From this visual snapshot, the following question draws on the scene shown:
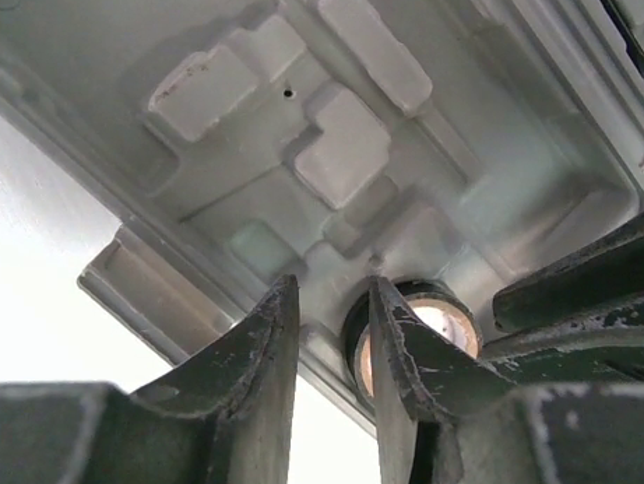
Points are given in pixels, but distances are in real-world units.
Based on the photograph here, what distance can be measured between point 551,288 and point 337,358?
6.8 cm

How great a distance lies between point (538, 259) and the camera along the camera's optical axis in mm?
189

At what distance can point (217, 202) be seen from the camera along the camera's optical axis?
0.517 ft

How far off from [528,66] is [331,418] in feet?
0.44

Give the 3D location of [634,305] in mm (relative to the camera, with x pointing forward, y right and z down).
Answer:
(109, 64, 13)

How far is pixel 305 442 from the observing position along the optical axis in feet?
0.64

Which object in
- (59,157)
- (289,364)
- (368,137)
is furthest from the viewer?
(368,137)

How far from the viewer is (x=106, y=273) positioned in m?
0.13

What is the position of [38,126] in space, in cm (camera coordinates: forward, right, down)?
(13.3, -6.9, -2.8)

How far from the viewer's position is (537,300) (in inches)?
5.56

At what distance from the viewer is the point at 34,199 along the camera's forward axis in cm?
15.6

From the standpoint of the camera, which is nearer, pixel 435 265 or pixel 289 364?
pixel 289 364

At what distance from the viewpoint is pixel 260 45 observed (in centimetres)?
14.4

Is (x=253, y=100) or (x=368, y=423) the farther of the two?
(x=368, y=423)

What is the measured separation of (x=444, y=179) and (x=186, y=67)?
0.09 metres

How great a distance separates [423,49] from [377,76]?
22 millimetres

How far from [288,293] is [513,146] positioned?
0.10 meters

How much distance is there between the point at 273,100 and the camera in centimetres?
15.3

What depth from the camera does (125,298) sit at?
12.9cm

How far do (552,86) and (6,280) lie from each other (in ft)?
0.56

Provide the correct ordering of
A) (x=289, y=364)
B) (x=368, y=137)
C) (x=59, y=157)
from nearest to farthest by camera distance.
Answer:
(x=289, y=364)
(x=59, y=157)
(x=368, y=137)

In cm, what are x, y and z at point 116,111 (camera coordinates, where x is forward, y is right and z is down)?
(15.1, -5.7, -3.6)
